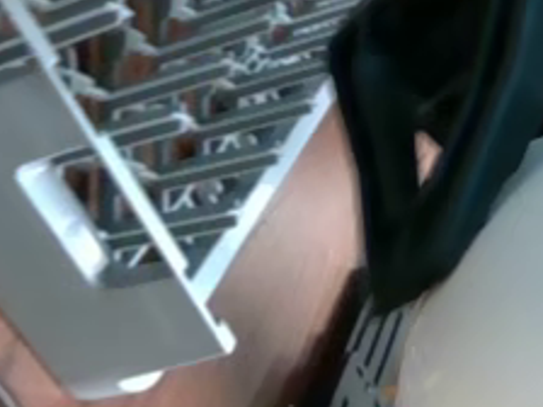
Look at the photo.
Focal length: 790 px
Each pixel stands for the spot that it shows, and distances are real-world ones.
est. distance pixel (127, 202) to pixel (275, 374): 26 cm
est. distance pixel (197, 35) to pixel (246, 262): 15 cm
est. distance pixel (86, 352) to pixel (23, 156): 10 cm
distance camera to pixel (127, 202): 31 cm
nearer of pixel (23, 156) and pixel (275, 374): pixel (23, 156)
